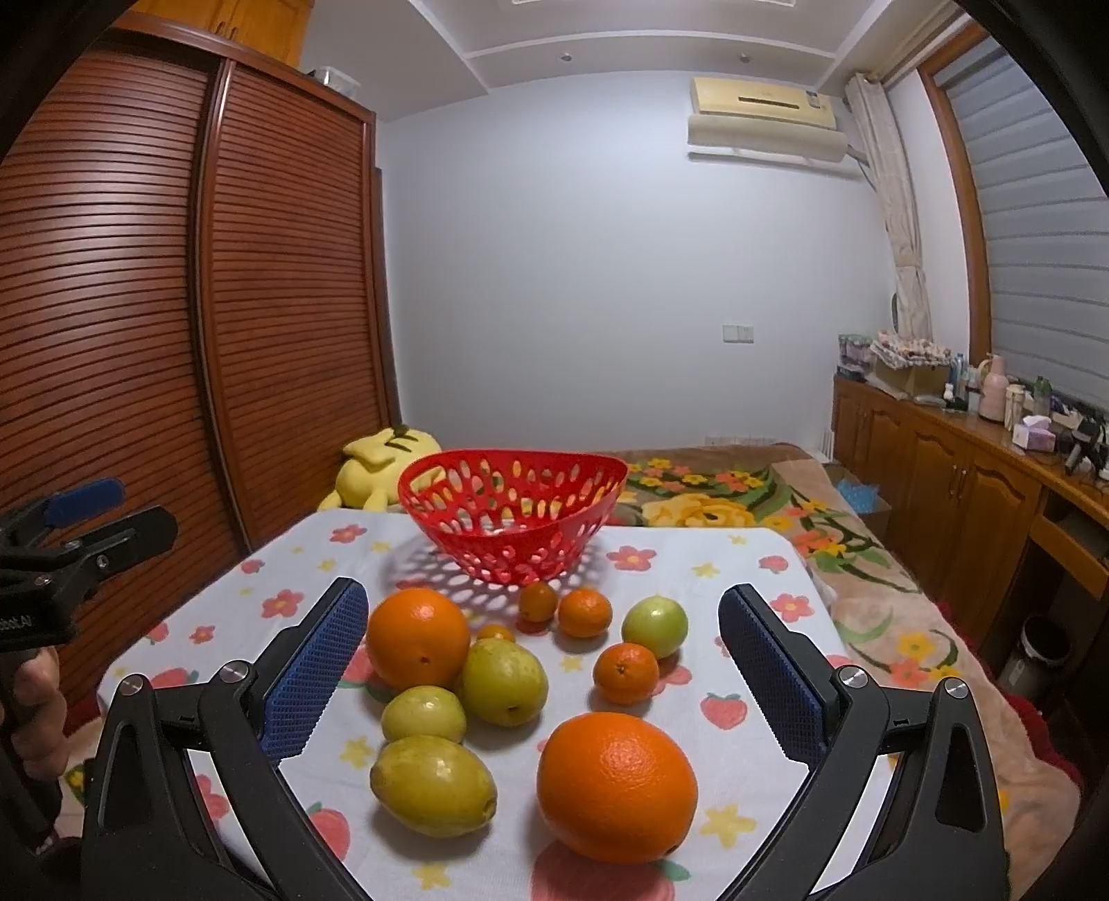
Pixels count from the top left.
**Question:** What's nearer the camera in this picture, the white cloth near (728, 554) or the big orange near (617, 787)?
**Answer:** The big orange

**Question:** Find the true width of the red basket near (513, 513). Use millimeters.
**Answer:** 185 millimeters

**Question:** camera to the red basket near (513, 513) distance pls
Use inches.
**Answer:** 21.4 inches

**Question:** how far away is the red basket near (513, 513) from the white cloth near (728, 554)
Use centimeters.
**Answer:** 27.0 centimeters

